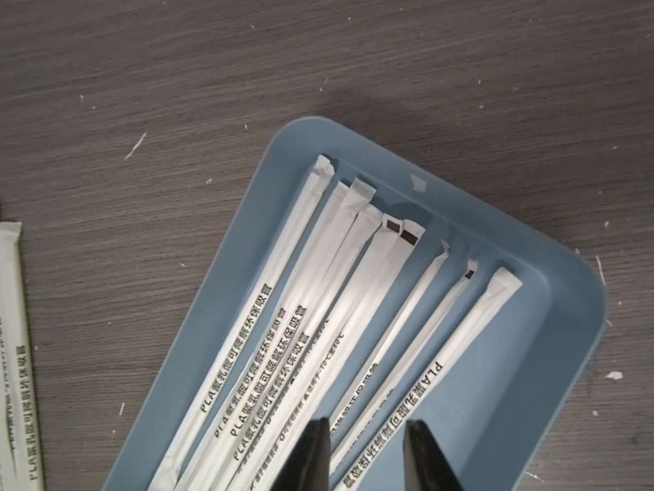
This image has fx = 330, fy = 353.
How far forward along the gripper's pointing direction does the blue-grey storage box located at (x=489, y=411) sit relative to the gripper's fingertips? 7.0 centimeters ahead.
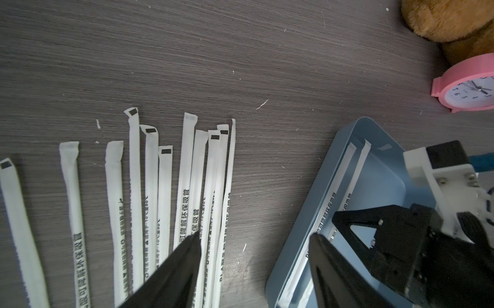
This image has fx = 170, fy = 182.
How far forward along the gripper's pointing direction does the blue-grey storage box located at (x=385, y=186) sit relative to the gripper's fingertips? 16.2 centimeters ahead.
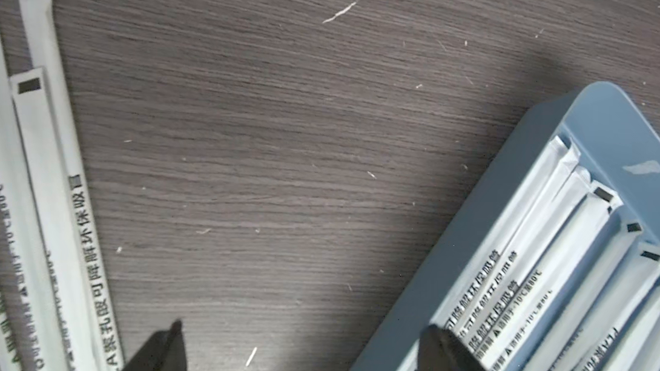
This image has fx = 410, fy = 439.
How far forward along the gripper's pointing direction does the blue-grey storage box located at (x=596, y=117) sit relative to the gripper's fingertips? 15.0 centimeters ahead.
